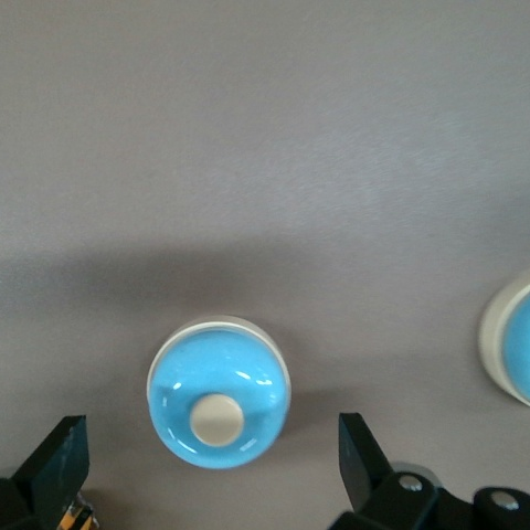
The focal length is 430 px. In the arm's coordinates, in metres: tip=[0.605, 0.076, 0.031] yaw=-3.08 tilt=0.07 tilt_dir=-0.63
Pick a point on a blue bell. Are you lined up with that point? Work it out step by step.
Blue bell: at (218, 392)
Spot straight below the gripper: (212, 422)
Offset right in the picture ≈ 0.003 m
Offset up in the picture ≈ 0.012 m
Picture right, in the arm's axes = (cos(yaw), sin(yaw)) = (cos(-3.08), sin(-3.08)) = (-0.998, -0.062)
Picture up, in the arm's axes = (-sin(yaw), cos(yaw)) = (0.062, -0.998)
Move = offset right × picture right + offset up × picture up = 0.003 × (-0.998, -0.062) + 0.012 × (0.062, -0.998) = (-0.002, -0.012) m
New position = tip + move = (0.605, 0.076) + (-0.002, -0.012) = (0.603, 0.064) m
Distance to move = √((-0.002)² + (-0.012)²) = 0.012 m
Lined up (within 0.02 m)? 0.012 < 0.02, so yes
